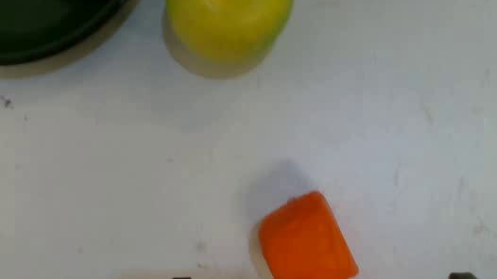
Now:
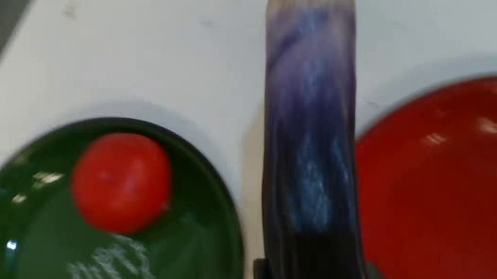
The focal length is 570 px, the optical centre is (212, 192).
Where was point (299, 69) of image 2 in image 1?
out of view
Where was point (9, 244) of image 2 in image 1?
out of view
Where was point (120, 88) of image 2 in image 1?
out of view
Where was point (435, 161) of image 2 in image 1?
out of view
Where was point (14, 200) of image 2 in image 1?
out of view
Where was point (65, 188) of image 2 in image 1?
out of view
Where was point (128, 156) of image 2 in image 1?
out of view
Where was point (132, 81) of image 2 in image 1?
out of view
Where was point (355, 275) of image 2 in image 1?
moved
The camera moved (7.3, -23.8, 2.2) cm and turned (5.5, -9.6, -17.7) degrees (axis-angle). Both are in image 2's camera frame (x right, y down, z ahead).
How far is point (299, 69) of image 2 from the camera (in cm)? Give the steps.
In image 1: out of view, so can't triangulate
Estimated depth ~ 15.8 cm
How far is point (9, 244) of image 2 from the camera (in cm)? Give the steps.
In image 1: out of view, so can't triangulate
Estimated depth ~ 45.6 cm
